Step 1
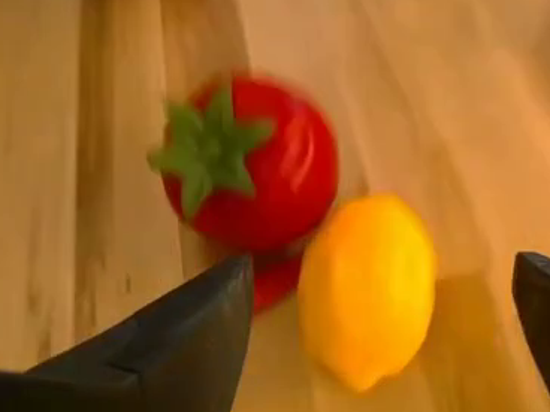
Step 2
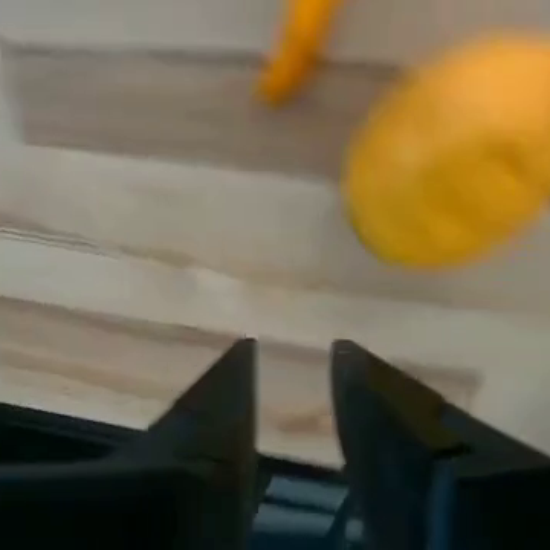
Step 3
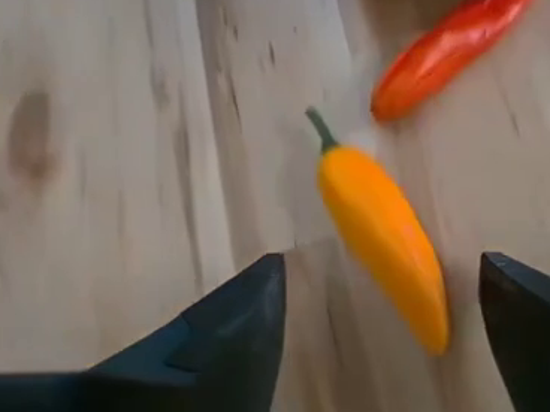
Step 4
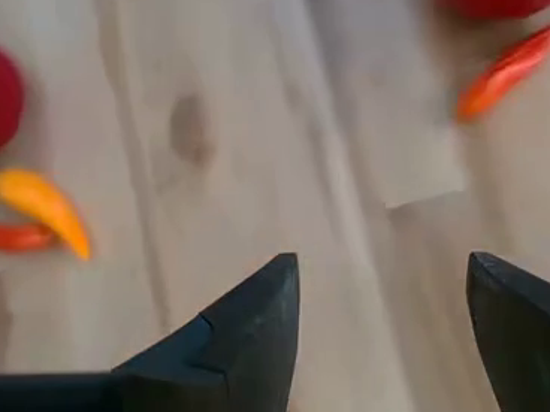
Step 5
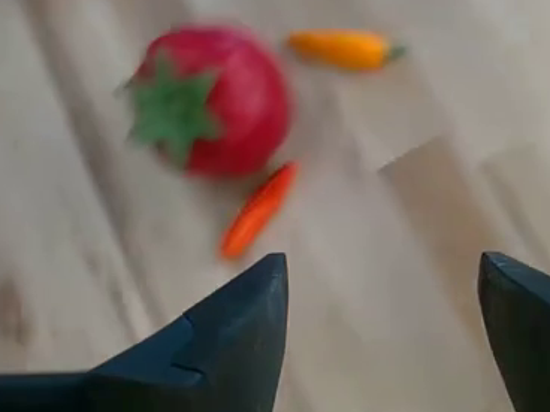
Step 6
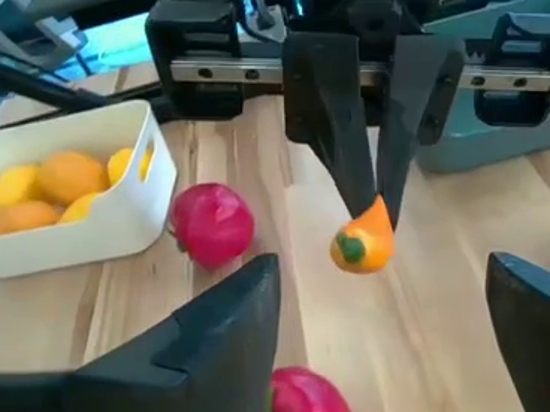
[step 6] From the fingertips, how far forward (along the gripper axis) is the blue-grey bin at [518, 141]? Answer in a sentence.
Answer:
Looking down the gripper's axis, the fingertips are behind the blue-grey bin at [518, 141] by 31 cm.
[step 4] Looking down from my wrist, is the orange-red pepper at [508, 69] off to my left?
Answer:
No.
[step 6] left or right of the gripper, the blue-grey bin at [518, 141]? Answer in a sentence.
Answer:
For alignment with the blue-grey bin at [518, 141], the direction of travel is right.
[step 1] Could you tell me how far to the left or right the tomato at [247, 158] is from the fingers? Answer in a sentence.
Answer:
Taken left-right from the claw, the tomato at [247, 158] is located 4 cm left.
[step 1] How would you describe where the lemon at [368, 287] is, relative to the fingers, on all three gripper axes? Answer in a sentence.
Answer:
The hand-frame displacement from the fingertips to the lemon at [368, 287] is 0 cm left, 3 cm down and 4 cm forward.
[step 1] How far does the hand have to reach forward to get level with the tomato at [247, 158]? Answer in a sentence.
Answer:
The forward offset of the tomato at [247, 158] from the gripper's fingertips along the approach axis is 6 cm.
